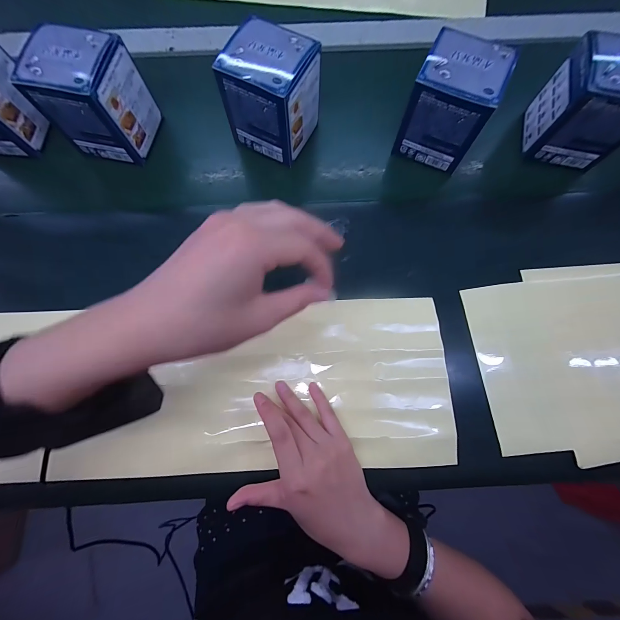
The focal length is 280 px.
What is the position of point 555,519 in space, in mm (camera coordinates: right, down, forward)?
(960, 818, 1103)

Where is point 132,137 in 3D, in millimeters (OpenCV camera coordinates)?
(-205, -198, 325)

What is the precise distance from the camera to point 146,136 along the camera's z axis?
0.345 meters

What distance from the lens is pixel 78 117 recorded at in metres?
0.298

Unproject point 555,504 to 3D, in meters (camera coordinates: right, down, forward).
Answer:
(0.963, 0.763, 1.108)

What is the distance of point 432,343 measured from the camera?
0.958 feet

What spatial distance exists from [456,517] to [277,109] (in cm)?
170.8

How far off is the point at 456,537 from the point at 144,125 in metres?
1.789

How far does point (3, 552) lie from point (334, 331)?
127.0cm

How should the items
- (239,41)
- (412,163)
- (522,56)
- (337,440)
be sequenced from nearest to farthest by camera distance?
(337,440)
(239,41)
(412,163)
(522,56)

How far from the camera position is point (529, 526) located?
1155mm

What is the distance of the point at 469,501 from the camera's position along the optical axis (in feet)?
4.280

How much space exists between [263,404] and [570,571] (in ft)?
5.024

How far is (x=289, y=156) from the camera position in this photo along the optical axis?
339 millimetres

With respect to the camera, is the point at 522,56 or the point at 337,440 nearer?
the point at 337,440

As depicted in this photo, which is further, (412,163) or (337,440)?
(412,163)

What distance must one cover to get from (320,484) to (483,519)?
4.960 feet

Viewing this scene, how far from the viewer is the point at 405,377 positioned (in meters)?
0.290

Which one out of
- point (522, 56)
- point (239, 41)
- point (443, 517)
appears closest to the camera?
point (239, 41)

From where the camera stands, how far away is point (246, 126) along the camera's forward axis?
32.5cm

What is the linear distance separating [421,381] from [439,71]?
302 mm

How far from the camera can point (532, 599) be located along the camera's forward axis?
1.089 m
